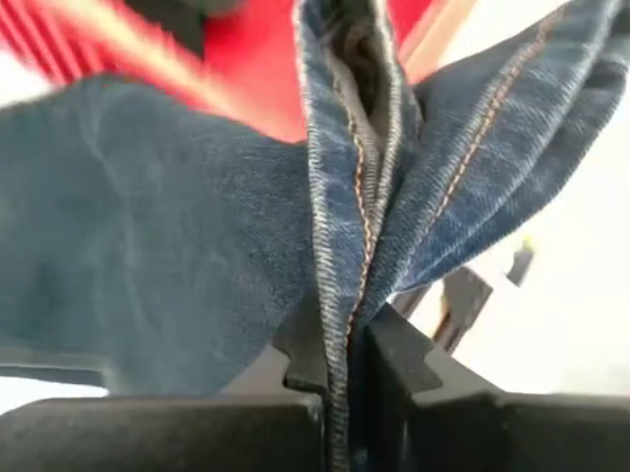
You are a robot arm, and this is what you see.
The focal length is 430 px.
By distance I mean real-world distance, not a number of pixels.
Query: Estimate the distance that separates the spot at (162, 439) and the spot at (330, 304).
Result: 2.0 inches
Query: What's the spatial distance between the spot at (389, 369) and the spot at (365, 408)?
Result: 0.7 inches
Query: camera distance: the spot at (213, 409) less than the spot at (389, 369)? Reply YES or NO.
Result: YES
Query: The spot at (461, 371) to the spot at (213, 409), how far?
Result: 1.8 inches
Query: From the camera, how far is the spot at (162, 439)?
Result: 1.3 inches
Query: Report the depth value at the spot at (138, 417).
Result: 1.3 inches
